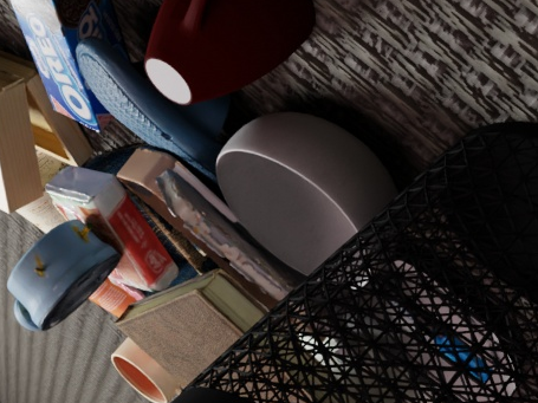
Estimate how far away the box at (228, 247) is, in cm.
83.0
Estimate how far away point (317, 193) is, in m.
0.710
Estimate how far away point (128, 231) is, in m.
0.896
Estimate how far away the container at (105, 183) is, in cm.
99.3
